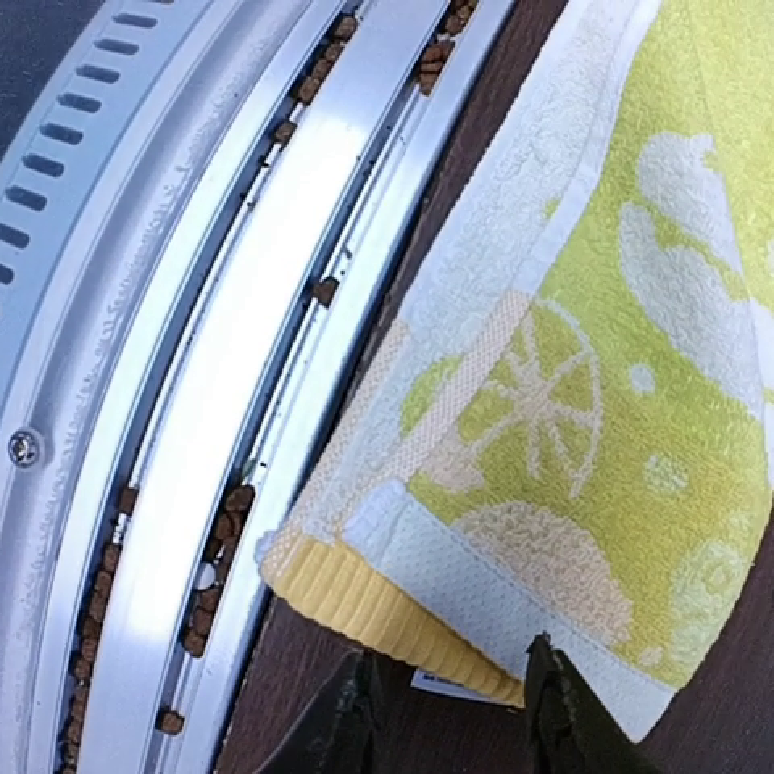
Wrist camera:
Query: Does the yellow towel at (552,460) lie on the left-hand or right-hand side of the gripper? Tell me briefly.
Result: Going by the photo, right.
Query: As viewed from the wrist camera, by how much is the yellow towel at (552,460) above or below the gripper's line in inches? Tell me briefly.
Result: 0.6 in up relative to the gripper axis.
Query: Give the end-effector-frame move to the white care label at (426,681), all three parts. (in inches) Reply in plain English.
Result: 0.3 in to the left, 1.6 in down and 1.1 in forward to reach the white care label at (426,681).
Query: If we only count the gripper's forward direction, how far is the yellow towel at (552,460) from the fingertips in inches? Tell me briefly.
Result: About 2.0 in along the axis.
